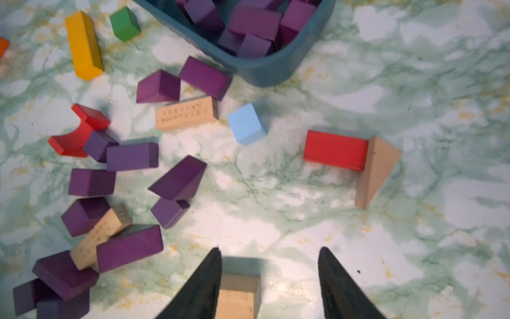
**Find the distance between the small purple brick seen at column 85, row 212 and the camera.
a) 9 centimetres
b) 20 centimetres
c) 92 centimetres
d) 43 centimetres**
b

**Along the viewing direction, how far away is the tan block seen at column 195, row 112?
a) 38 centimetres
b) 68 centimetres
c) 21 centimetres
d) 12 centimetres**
c

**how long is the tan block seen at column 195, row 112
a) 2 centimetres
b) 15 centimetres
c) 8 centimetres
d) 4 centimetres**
c

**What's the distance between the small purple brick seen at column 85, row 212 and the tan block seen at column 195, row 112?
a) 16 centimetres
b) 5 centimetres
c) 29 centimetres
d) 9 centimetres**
a

